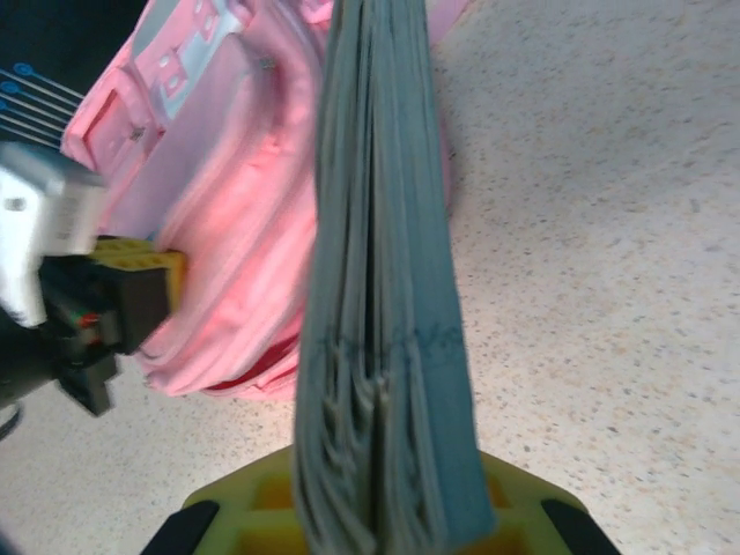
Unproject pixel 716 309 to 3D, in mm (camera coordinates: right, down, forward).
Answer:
(182, 14, 236)

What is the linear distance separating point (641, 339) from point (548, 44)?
200 mm

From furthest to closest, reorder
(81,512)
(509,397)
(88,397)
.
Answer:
(81,512), (509,397), (88,397)

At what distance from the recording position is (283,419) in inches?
14.82

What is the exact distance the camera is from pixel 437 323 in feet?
0.207

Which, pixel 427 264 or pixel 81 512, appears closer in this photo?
pixel 427 264

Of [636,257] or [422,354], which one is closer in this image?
[422,354]

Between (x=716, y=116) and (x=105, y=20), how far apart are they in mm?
618

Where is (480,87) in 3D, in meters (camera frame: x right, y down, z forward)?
(0.078, -0.140, 0.323)

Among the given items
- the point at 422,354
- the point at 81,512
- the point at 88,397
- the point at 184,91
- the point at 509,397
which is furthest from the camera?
the point at 81,512

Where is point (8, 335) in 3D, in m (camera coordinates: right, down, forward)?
(-0.169, 0.025, 0.209)

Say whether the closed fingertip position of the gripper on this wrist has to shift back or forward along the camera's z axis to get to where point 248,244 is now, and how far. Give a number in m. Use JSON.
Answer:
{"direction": "forward", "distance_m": 0.179}

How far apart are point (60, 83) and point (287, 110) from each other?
0.490m

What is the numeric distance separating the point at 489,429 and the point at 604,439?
6.6 cm

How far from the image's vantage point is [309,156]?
266 mm

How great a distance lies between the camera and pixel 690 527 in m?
0.229

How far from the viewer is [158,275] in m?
0.265

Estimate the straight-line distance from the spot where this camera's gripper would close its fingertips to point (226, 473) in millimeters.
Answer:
368

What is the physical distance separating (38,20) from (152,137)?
0.890 ft

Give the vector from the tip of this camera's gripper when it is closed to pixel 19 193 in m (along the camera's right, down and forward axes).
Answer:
(-0.148, -0.071, 0.093)

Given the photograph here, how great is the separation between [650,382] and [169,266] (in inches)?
11.23

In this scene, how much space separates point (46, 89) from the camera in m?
0.584

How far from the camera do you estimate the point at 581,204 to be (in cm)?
27.8

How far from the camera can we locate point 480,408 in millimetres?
293

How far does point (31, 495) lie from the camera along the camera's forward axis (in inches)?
22.71

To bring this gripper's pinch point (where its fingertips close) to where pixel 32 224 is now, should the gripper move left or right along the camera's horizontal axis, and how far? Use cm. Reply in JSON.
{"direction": "left", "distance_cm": 14.5}
